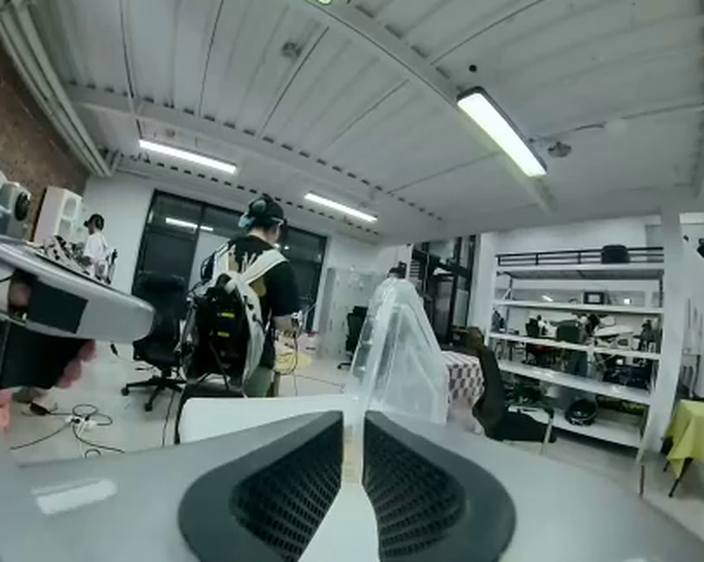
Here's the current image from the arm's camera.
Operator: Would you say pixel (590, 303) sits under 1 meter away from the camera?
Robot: no
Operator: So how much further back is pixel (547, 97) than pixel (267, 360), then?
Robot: roughly 0.34 meters
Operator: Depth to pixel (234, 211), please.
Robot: roughly 4.28 meters
